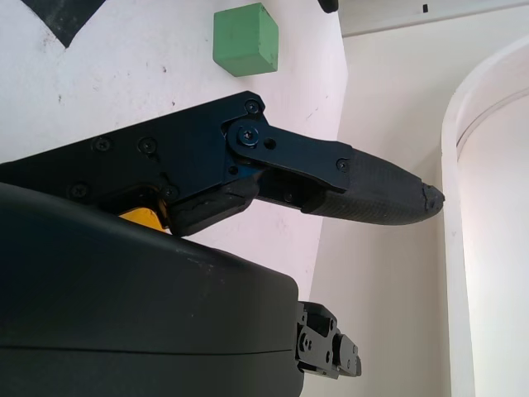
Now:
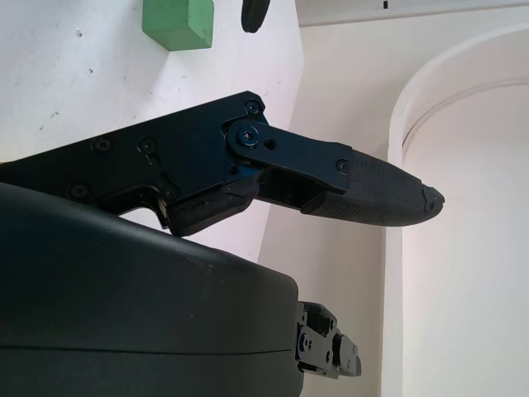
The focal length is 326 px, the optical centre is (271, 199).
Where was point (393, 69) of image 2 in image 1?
[439, 73]
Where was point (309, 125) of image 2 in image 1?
[353, 135]
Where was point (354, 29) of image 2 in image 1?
[395, 35]
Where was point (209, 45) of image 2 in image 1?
[275, 69]
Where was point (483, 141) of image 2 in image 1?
out of view
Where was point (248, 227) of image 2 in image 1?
[304, 243]
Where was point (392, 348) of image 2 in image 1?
[462, 369]
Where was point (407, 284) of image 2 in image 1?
[471, 299]
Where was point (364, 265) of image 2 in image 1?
[421, 278]
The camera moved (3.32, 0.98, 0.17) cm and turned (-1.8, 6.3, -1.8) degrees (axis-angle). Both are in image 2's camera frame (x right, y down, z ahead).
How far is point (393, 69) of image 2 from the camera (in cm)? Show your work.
Match in image 1: (439, 73)
Lens distortion: small
Corrected for the turn = (439, 73) rotated by (1.8, -6.3, 1.8) degrees = (401, 72)
Parallax in x = 401 - 393 = 8 px, too small to triangulate
Depth by eye ≈ 107.8 cm
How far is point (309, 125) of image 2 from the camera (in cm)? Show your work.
Match in image 1: (353, 135)
Lens distortion: small
Corrected for the turn = (353, 135) rotated by (1.8, -6.3, 1.8) degrees = (318, 128)
Parallax in x = 318 - 309 = 9 px, too small to triangulate
Depth by eye ≈ 108.9 cm
